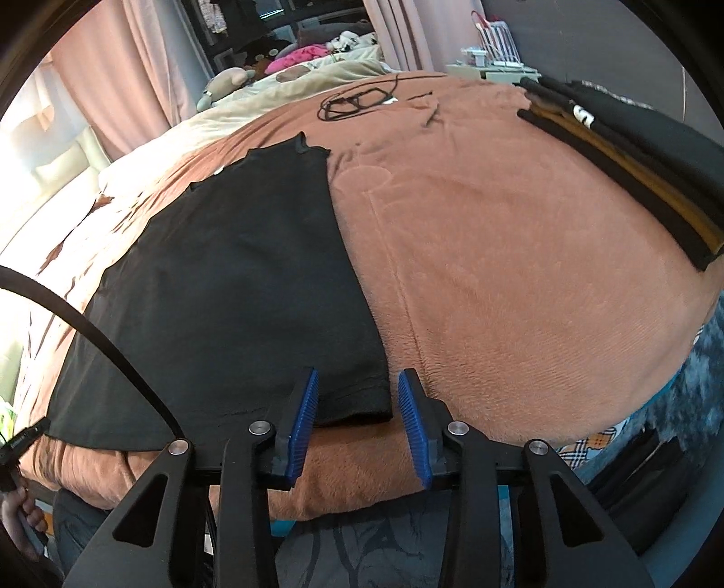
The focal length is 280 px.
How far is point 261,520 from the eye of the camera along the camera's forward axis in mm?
47

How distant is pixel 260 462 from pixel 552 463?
8.3 cm

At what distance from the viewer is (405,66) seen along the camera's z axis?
41.64 inches

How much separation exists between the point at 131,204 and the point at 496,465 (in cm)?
123.1

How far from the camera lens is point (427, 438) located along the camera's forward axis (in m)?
0.075

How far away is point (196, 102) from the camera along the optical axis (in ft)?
3.508

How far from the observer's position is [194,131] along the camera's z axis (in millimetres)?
876

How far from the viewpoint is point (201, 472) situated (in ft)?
0.202

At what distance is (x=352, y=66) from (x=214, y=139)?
0.629 m

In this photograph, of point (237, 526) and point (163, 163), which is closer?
point (237, 526)

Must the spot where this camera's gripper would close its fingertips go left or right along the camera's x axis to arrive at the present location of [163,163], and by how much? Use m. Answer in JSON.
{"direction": "left", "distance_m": 0.784}

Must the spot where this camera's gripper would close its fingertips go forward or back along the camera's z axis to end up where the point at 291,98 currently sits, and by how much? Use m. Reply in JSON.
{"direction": "forward", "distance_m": 0.744}

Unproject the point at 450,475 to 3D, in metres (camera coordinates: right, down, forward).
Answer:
(0.025, 0.045, 0.063)

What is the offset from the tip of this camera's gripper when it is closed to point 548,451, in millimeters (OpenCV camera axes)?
(56, 7, -68)

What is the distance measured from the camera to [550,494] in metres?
0.047

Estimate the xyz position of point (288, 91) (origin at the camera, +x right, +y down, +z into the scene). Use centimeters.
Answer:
(-28.5, -88.2, 88.0)

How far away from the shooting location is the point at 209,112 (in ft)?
3.325

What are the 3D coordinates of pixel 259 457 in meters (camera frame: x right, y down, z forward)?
(-0.028, 0.042, 0.068)

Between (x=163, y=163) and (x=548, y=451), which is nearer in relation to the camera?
(x=548, y=451)

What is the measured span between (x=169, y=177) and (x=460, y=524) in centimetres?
114.9

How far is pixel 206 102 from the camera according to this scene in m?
1.073

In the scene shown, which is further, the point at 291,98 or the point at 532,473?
the point at 291,98

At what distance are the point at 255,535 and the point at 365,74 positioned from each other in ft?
4.186

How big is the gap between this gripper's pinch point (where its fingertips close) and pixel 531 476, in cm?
8.7

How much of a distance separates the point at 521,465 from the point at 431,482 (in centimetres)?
2.7
